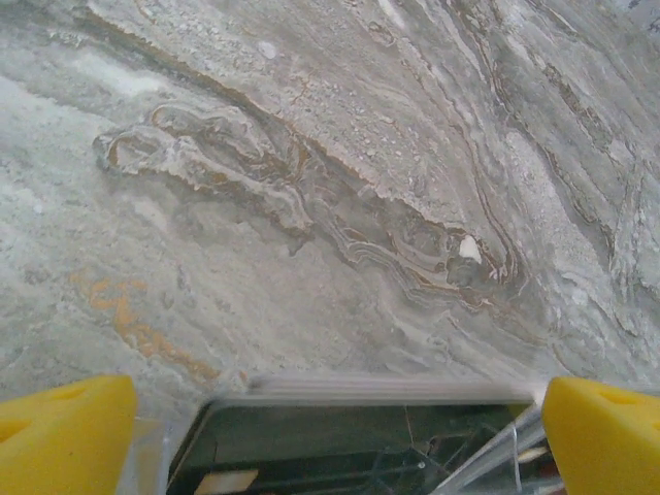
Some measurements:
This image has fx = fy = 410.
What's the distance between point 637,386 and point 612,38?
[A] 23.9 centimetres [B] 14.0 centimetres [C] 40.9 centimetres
[C]
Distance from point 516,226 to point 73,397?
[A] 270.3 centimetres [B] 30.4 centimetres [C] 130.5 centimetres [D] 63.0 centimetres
[B]
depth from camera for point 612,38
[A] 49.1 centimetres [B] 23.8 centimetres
[A]
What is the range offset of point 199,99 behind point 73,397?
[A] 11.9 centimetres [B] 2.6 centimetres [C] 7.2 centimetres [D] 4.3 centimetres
[A]
